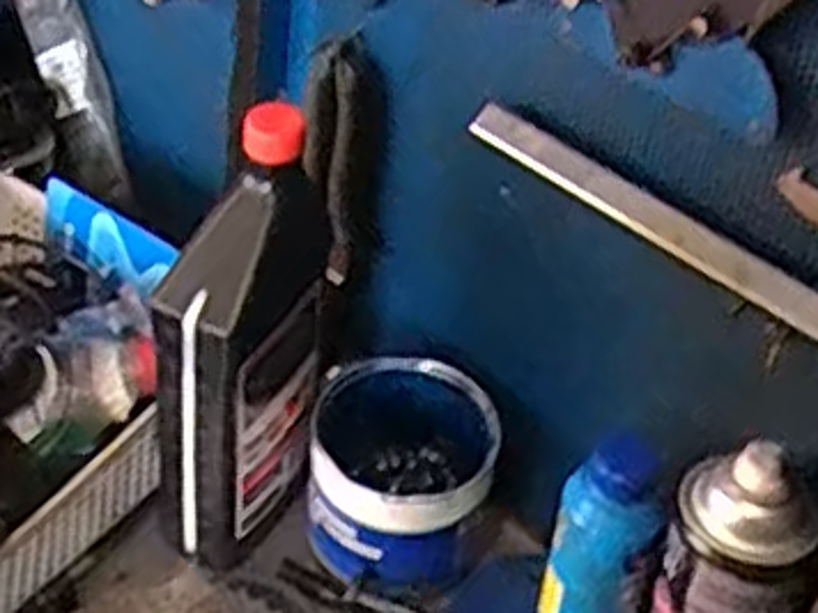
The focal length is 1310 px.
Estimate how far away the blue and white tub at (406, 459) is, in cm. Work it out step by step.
Edge pixels: (404, 355), (404, 590)
Physical span ≈ 13.2 cm
Span in the image = 590 − 355 = 235 px
Depth = focal length × physical span / span in the image = 1310 × 13.2 / 235 = 73.6 cm
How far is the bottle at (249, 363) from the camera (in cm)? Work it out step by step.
Edge pixels: (246, 112), (243, 553)
Physical span ≈ 23.4 cm
Span in the image = √((246 − 243)² + (553 − 112)²) = 441 px
Depth = focal length × physical span / span in the image = 1310 × 23.4 / 441 = 69.5 cm
